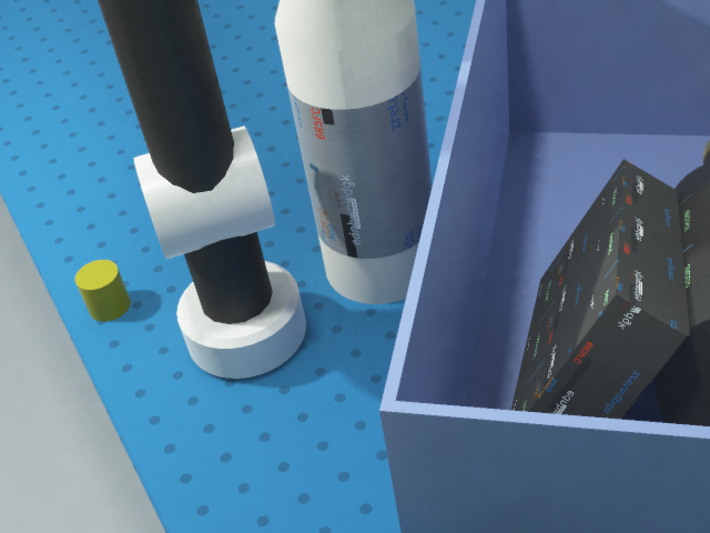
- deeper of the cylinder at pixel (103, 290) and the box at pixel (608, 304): the cylinder
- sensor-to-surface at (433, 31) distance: 34.1 inches
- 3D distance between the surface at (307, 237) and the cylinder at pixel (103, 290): 5.6 inches
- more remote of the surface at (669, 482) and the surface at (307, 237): the surface at (307, 237)
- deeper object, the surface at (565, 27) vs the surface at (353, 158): the surface at (565, 27)
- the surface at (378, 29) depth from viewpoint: 20.0 inches
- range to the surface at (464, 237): 20.6 inches
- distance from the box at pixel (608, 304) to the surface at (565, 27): 12.9 inches
